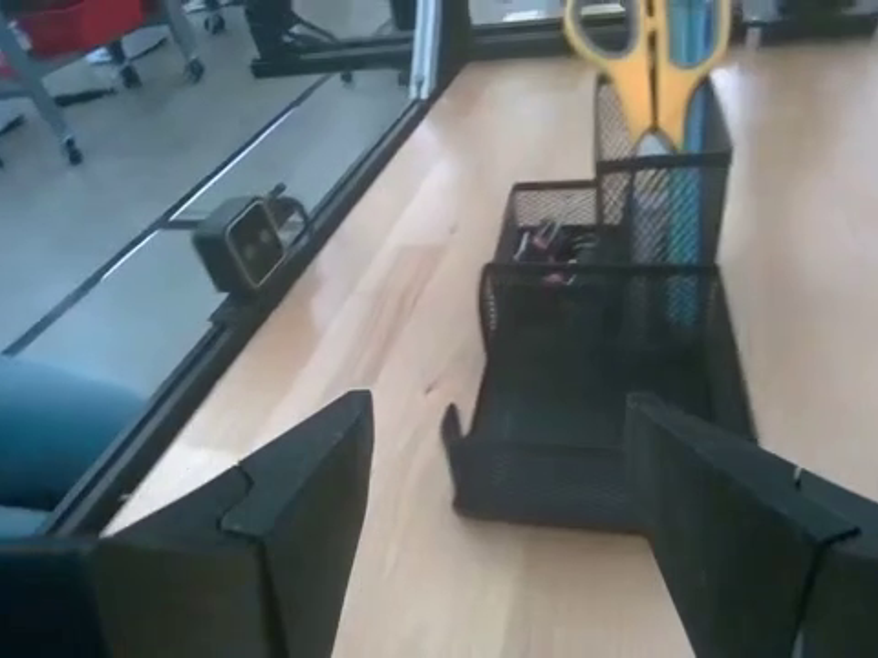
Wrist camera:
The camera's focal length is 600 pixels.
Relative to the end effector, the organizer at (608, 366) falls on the right.
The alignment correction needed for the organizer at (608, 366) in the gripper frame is 6.2 centimetres right and 5.7 centimetres down.
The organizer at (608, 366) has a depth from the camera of 27.9 centimetres.
